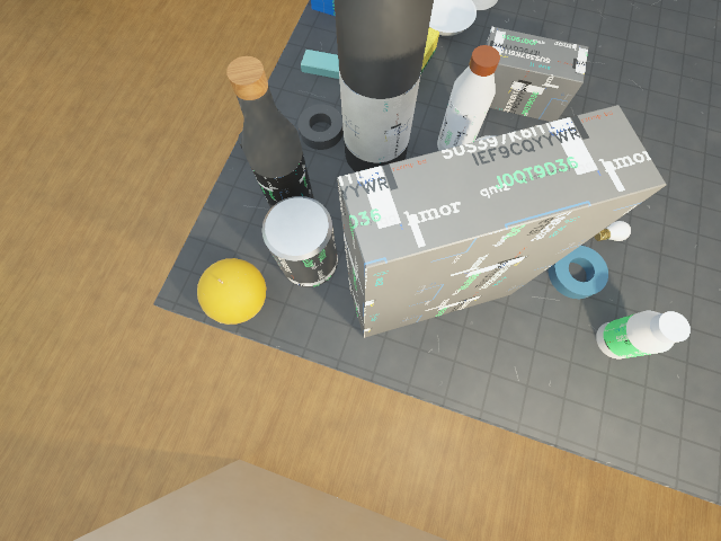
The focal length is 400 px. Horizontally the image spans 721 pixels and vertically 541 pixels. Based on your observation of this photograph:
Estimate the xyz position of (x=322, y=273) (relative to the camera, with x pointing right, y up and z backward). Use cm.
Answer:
(-4.5, -0.3, -46.8)

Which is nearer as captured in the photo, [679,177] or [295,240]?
[295,240]

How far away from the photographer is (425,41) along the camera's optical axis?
37.0 cm

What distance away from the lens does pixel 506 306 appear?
497 mm

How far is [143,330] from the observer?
132.3 cm

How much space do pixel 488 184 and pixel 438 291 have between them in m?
0.128

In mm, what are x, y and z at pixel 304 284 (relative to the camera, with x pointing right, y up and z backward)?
(-69, -17, -489)

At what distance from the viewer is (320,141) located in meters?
0.551

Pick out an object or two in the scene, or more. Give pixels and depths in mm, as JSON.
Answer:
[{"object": "can", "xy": [301, 240], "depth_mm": 407}, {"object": "box", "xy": [535, 73], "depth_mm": 514}, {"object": "bulb", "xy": [614, 232], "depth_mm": 505}, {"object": "bottle", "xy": [642, 334], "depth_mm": 410}]

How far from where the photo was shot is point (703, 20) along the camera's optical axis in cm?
64.1

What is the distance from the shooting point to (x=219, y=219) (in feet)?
1.760

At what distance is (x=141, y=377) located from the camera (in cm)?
127.7

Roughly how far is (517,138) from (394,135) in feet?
0.779

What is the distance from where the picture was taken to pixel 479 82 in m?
0.440

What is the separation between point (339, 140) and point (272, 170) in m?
0.192

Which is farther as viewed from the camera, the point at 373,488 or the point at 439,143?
the point at 373,488

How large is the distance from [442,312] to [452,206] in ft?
0.845

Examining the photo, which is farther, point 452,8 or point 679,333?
point 452,8
